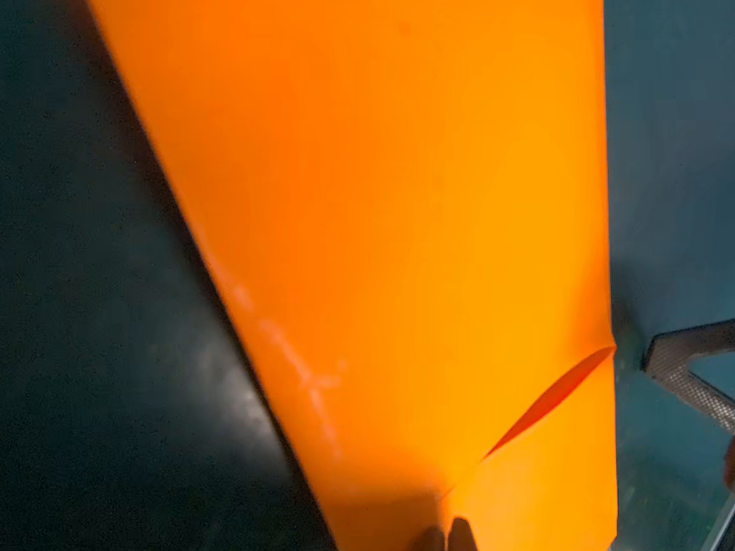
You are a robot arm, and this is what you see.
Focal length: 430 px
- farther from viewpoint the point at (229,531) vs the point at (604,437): point at (604,437)
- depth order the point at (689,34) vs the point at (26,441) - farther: point at (689,34)
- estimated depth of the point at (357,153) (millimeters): 65
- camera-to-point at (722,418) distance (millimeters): 143
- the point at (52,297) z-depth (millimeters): 52
